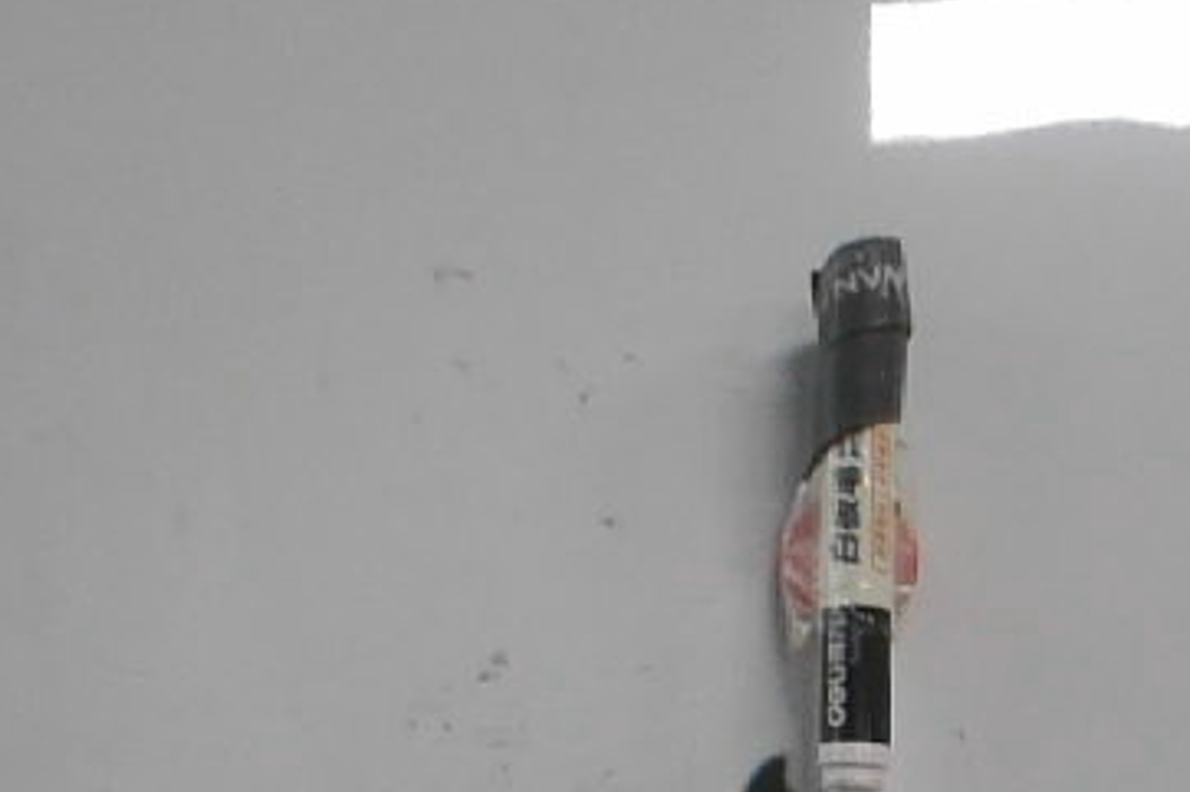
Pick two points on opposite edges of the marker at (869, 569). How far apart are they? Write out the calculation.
Real size ≈ 2.0 cm
Opposite edges: (817, 570), (910, 569)
Size in the image = sqrt((910 - 817)^2 + (570 - 569)^2) = 93 px
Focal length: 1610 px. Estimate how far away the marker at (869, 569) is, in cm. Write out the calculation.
Distance from the camera = focal length * real size / size in the image = 1610 * 2.0 / 93 = 34.6 cm
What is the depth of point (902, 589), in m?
0.34
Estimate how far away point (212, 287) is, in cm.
37.0
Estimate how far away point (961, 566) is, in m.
0.35
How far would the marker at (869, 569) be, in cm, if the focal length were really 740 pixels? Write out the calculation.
Distance from the camera = focal length * real size / size in the image = 740 * 2.0 / 93 = 15.9 cm
